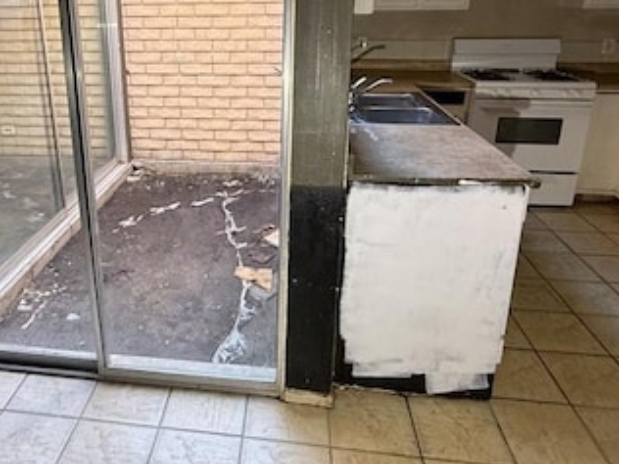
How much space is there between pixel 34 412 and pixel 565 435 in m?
1.89

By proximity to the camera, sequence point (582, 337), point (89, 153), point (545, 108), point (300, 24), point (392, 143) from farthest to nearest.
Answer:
point (545, 108)
point (582, 337)
point (392, 143)
point (89, 153)
point (300, 24)

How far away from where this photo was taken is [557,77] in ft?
11.9

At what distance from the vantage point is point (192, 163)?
161 inches

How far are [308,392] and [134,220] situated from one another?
1.84 metres

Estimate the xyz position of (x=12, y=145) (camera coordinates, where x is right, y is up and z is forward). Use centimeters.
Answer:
(-180, 51, 274)

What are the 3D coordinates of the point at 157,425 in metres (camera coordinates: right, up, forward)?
(-0.56, -0.68, 1.87)

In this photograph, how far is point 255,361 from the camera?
2.21m

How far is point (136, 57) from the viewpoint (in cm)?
368

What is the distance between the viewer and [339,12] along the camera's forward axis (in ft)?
4.62

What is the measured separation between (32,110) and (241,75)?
1572 millimetres

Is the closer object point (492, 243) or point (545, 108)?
point (492, 243)

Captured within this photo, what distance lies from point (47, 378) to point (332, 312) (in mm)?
1180

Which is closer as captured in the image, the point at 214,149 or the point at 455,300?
the point at 455,300

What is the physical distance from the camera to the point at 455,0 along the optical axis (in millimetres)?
3577

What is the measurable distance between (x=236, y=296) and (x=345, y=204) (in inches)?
43.0

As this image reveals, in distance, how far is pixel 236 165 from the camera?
13.4 ft

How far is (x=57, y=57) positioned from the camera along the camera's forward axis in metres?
2.73

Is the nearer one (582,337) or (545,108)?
(582,337)

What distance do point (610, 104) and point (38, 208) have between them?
3.77m

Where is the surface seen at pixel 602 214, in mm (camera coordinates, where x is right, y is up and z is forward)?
(1917, 173, 3806)

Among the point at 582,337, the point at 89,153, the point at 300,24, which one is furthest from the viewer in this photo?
the point at 582,337

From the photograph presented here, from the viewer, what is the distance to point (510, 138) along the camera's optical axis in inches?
140
